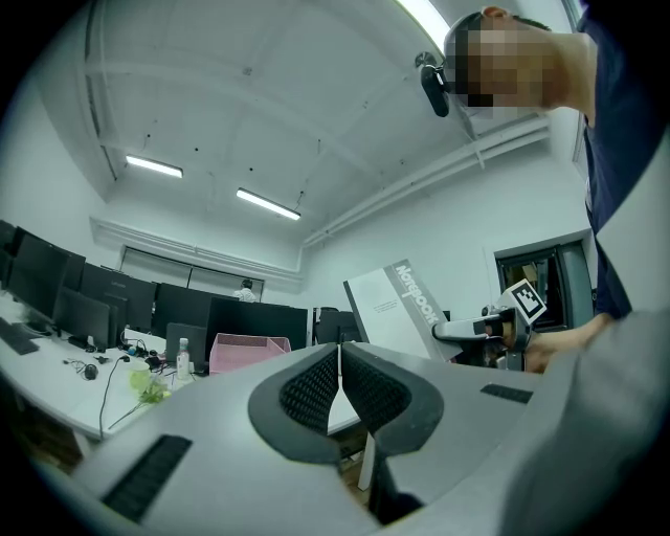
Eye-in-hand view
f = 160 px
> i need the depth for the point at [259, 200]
229.8 centimeters
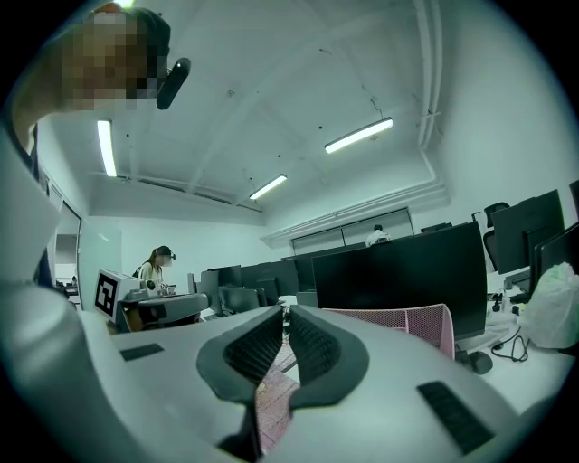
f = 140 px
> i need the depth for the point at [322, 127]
212.5 centimeters
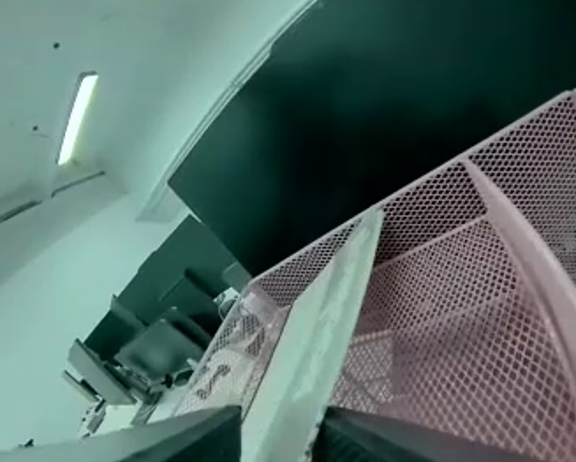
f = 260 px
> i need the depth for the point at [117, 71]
254.9 centimeters
